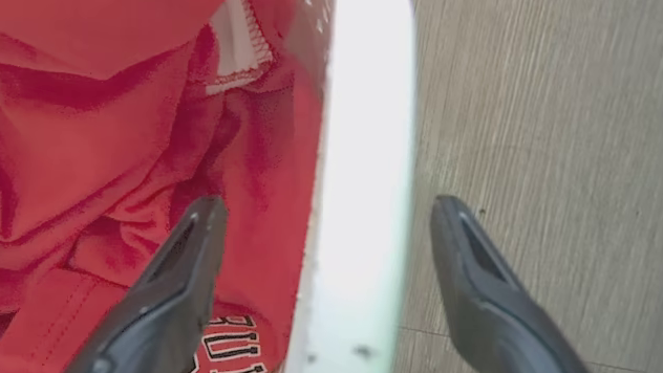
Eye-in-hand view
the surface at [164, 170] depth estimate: 6.6 inches
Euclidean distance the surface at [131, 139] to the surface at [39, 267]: 2.2 inches
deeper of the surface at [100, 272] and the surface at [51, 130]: The surface at [100, 272]
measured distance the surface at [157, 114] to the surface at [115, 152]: 0.6 inches
